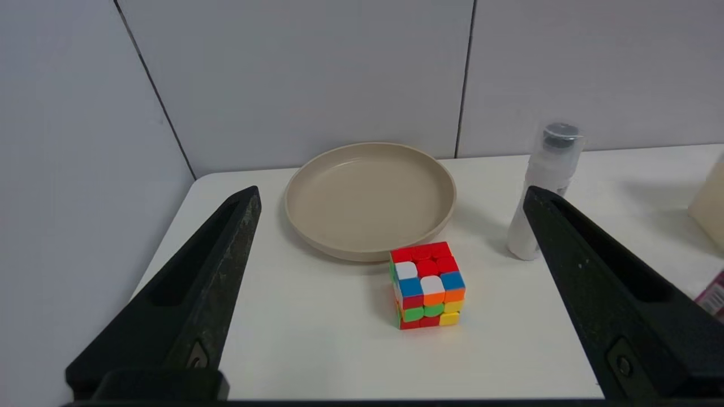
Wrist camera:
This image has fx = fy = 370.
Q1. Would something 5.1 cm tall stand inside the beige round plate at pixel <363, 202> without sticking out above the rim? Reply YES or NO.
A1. NO.

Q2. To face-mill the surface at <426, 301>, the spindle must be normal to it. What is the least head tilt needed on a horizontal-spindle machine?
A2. 1 degree.

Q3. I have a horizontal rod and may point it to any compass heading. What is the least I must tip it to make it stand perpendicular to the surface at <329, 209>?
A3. 88 degrees.

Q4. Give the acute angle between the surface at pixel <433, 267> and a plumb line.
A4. 89 degrees.

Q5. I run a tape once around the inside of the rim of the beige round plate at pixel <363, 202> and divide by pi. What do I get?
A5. 20.2 cm.

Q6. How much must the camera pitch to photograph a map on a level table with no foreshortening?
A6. 49 degrees.

